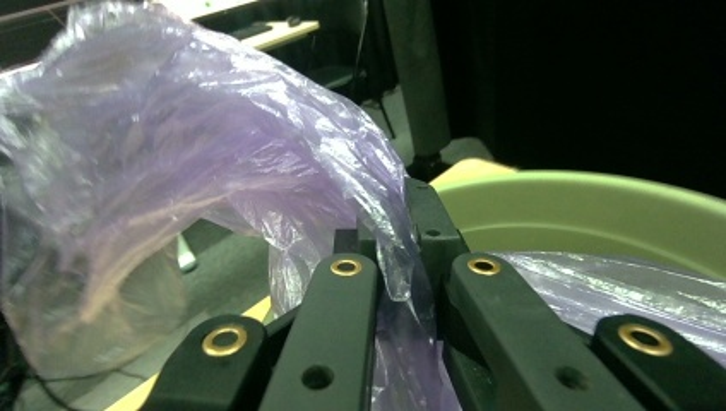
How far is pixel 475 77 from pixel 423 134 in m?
0.294

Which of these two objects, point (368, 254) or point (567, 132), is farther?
point (567, 132)

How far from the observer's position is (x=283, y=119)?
12.3 centimetres

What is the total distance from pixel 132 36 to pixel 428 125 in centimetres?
137.9

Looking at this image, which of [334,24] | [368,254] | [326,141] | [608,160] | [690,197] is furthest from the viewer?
[334,24]

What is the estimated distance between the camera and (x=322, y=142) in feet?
0.395

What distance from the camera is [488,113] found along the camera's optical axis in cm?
129.6

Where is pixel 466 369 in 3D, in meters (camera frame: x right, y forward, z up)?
(0.020, 0.073, -0.032)

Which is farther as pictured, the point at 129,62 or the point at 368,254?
the point at 129,62

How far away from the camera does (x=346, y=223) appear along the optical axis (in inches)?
4.55

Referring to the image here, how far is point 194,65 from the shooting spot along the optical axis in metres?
0.134

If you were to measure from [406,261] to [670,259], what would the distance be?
0.158m

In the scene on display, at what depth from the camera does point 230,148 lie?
12.8 cm

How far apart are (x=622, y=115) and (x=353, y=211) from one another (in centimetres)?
104.7

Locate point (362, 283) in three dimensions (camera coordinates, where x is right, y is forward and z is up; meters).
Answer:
(0.000, 0.072, -0.015)

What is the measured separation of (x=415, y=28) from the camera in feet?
4.095

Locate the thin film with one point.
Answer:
(172, 172)

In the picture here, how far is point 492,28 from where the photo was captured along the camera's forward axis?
1117mm
